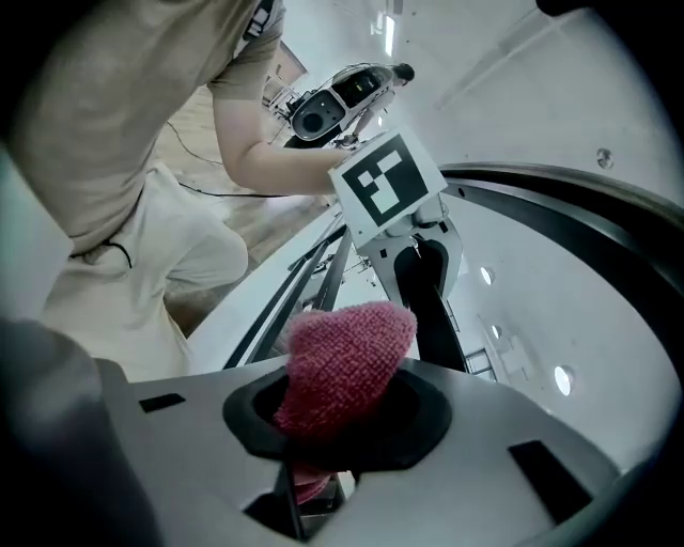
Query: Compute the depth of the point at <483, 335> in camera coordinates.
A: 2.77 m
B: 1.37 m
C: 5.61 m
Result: C
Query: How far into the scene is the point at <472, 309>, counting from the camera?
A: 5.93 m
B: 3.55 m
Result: A
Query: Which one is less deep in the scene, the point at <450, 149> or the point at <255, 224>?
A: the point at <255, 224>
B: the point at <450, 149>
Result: A
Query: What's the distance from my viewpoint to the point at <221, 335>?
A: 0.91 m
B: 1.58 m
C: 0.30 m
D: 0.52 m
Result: D
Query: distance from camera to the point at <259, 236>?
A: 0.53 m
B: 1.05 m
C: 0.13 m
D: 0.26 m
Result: B
